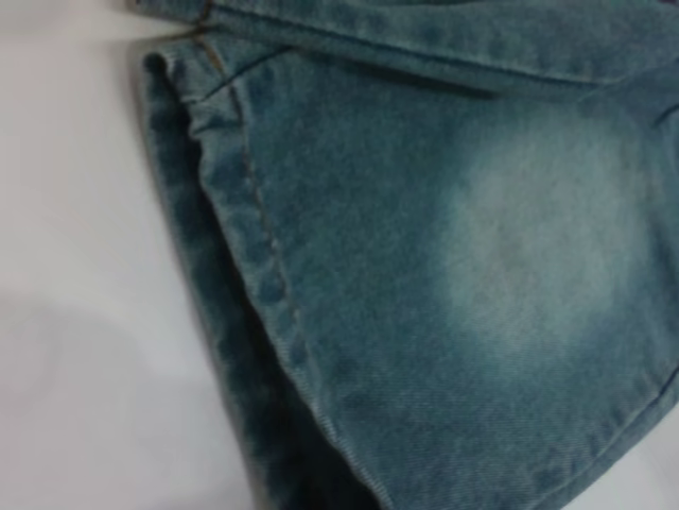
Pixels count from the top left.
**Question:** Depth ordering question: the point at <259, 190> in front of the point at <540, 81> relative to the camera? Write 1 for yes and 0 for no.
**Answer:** 1

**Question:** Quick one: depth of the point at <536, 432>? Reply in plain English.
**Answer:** 25.2 cm from the camera.

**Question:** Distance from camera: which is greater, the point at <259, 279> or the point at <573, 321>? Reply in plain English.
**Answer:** Looks like the point at <573, 321>.

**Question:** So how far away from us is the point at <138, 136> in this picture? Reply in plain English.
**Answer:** That's 15.8 cm.

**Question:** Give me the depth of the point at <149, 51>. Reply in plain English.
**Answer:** It's about 15.6 cm away.

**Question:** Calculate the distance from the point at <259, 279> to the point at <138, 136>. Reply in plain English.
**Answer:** Roughly 4.8 cm in a straight line.

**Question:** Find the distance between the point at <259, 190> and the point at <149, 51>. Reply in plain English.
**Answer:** Close to 4.4 cm.

